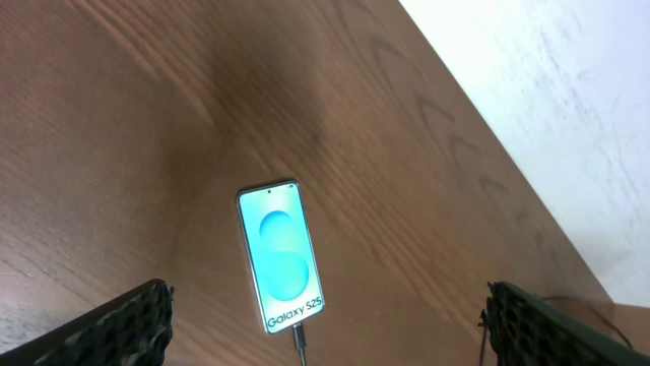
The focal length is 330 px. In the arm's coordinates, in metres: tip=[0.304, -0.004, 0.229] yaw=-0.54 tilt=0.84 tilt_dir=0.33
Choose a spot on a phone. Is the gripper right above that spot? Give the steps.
Phone: at (271, 214)
Spot straight below the gripper: (163, 253)
Error right in the picture ~ 0.097 m
Error up in the picture ~ 0.039 m
Picture right, in the arm's axes = (cos(yaw), sin(yaw)) = (cos(-0.54), sin(-0.54)) = (0.858, -0.514)
Picture up, in the arm's axes = (-sin(yaw), cos(yaw)) = (0.514, 0.858)
Move = error right * picture right + error up * picture up = 0.097 * (0.858, -0.514) + 0.039 * (0.514, 0.858) = (0.103, -0.016) m
Target = tip + move = (0.304, -0.004) + (0.103, -0.016) = (0.407, -0.020) m
Distance to move = sqrt(0.103**2 + (-0.016)**2) = 0.104 m
Lined up (within 0.02 m)? 0.104 >= 0.02, so no
